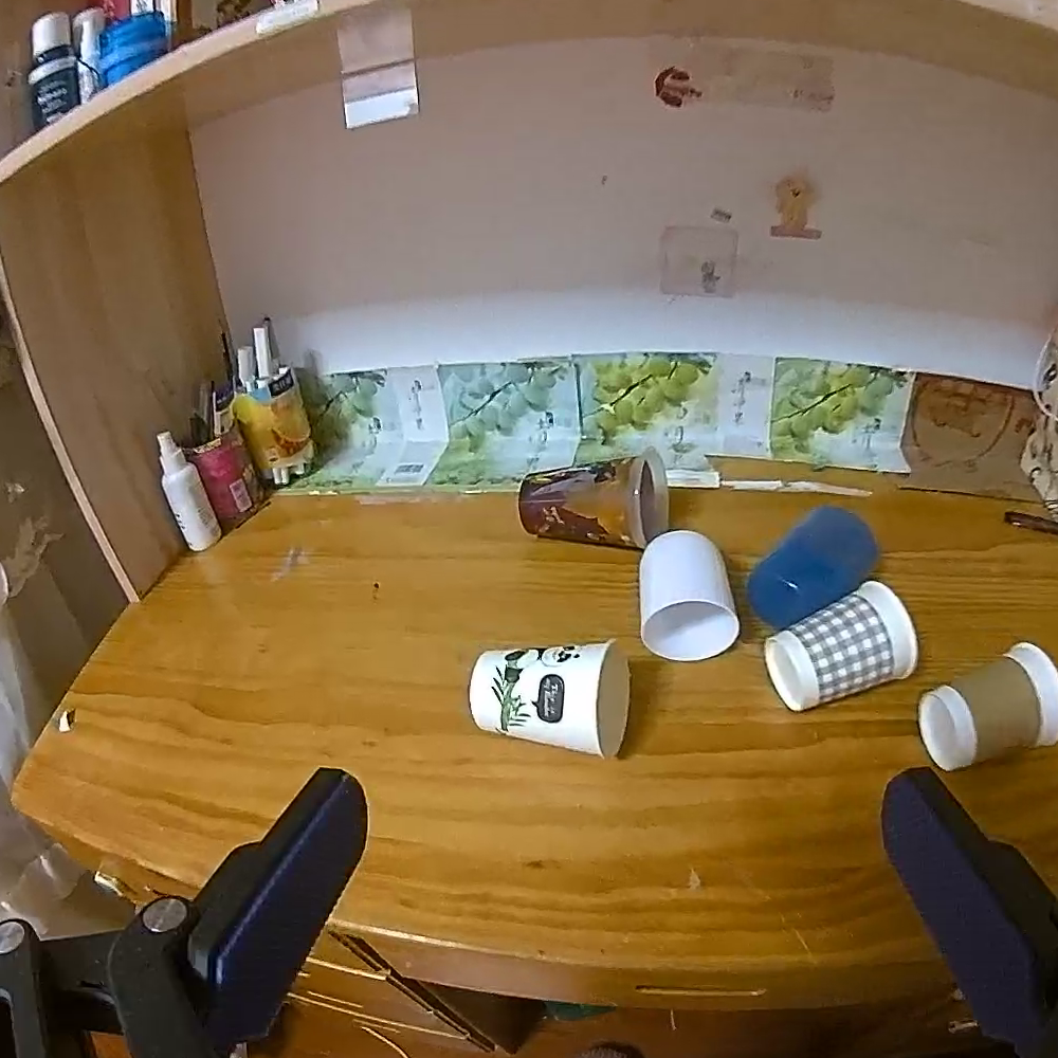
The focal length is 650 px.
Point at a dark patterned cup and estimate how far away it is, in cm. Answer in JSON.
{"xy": [593, 512], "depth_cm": 51.7}
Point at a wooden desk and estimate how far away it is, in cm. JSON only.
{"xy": [431, 820], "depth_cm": 36.5}
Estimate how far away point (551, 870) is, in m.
0.340
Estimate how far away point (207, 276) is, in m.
0.572
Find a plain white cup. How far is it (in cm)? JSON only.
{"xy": [686, 597], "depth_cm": 42.7}
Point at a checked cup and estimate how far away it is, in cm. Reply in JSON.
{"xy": [841, 650], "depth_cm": 38.8}
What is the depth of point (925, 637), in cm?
46.5
